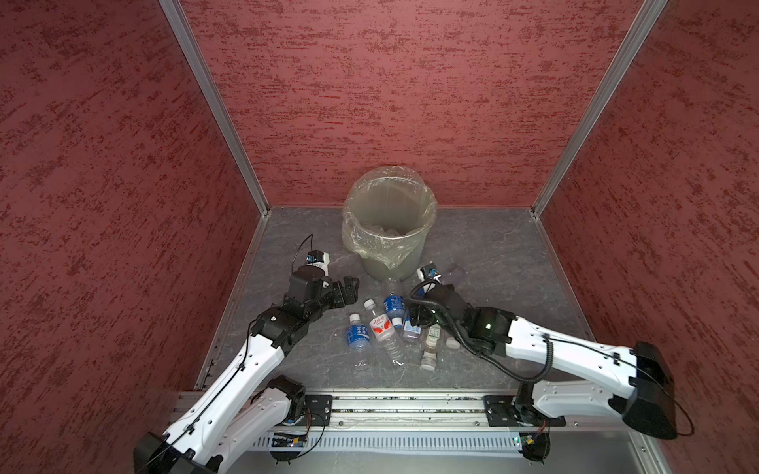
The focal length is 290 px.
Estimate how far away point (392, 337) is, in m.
0.880
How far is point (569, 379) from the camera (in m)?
0.819
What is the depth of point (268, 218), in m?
1.230
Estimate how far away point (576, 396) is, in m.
0.549
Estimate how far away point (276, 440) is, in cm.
74.8
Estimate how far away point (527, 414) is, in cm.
65.1
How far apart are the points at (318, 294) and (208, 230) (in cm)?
53.7
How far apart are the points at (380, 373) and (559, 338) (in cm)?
51.4
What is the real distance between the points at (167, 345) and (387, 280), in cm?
62.2
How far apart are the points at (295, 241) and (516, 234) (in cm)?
88.4
